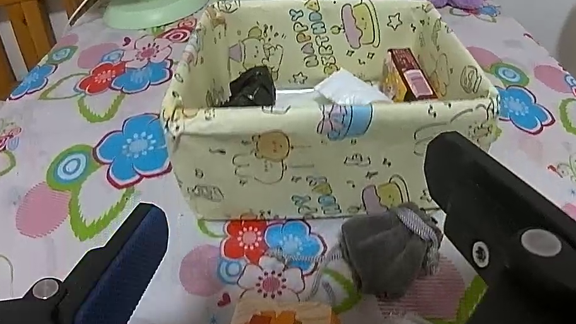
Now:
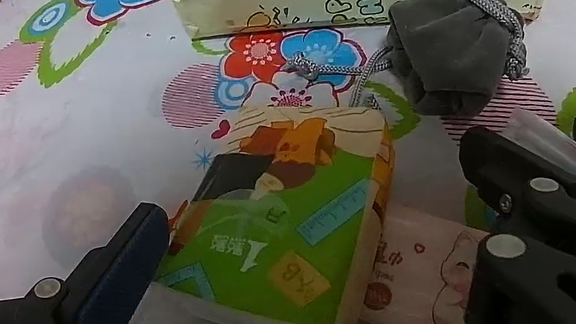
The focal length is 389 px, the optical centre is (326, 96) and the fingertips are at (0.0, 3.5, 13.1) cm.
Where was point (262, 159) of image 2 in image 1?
out of view
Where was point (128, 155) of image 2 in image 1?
[157, 311]
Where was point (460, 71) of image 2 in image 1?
[385, 278]
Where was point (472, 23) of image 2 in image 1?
[399, 239]
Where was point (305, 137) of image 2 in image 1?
out of view
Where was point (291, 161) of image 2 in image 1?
out of view
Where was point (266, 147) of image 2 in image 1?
out of view
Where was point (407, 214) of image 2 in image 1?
out of view
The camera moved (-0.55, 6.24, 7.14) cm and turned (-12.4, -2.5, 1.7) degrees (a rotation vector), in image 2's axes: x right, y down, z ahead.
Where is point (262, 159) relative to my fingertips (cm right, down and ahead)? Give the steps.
Same point in image 1: out of view, so can't triangulate
Depth by eye ≈ 11.1 cm
Right of the camera = (x - centre x) · depth / focal length = (262 - 326) · 11.1 / 389 = -1.8 cm
Down from the camera = (y - centre y) · depth / focal length = (159 - 96) · 11.1 / 389 = 1.8 cm
Offset = (right, down, depth) - fingertips = (-1.8, 1.8, 11.1) - (0.0, 3.5, 13.1) = (-1.8, -1.7, -2.0) cm
If I closed now, would that point be between the fingertips? no
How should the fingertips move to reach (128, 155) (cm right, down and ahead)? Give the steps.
Same point in image 1: (157, 311)
Lens distortion: too large to triangulate
Depth by eye ≈ 14.7 cm
Right of the camera ≈ -8.3 cm
Down from the camera ≈ 2.5 cm
Offset = (right, down, depth) - fingertips = (-8.3, 2.5, 14.7) - (0.0, 3.5, 13.1) = (-8.3, -1.0, 1.6) cm
If I closed now, would that point be between the fingertips? no
